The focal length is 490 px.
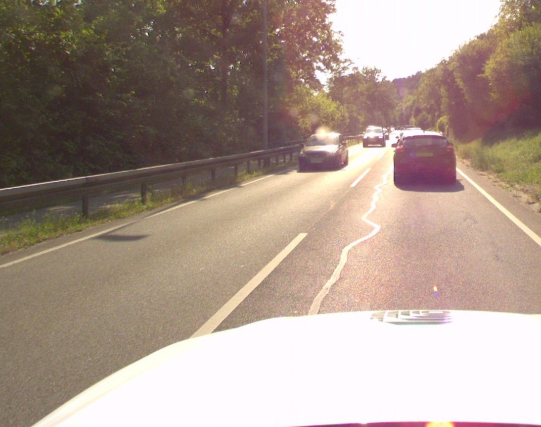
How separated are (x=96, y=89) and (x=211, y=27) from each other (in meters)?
15.1

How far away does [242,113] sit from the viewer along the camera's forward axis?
29.2 metres

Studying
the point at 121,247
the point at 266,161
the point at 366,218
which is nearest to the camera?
the point at 121,247

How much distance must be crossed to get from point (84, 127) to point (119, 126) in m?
1.63

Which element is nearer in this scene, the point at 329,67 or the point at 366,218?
the point at 366,218

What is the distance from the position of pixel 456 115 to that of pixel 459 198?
35108 millimetres

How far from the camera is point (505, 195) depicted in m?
10.1

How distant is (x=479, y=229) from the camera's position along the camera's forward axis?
7.05 metres

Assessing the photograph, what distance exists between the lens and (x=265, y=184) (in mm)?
14974

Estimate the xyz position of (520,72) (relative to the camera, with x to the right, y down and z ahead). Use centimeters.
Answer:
(1335, -726, 2349)

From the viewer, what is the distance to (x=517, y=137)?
74.3 feet

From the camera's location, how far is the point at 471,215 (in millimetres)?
8084

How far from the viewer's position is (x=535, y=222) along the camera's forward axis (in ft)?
23.6

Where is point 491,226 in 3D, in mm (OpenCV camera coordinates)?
(3376, 272, 7138)

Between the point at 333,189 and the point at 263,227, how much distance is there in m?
5.09

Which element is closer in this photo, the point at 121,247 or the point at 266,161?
the point at 121,247

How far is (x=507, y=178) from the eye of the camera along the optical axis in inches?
494

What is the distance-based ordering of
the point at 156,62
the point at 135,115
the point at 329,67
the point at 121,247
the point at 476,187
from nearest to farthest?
the point at 121,247
the point at 476,187
the point at 135,115
the point at 156,62
the point at 329,67

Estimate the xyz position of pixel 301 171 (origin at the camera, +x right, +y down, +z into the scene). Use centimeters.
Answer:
(126, -157, 1927)

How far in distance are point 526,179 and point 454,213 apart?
5.02 metres

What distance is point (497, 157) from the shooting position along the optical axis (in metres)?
17.7

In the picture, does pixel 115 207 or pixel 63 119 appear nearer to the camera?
pixel 115 207

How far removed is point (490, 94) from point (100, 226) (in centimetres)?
2618
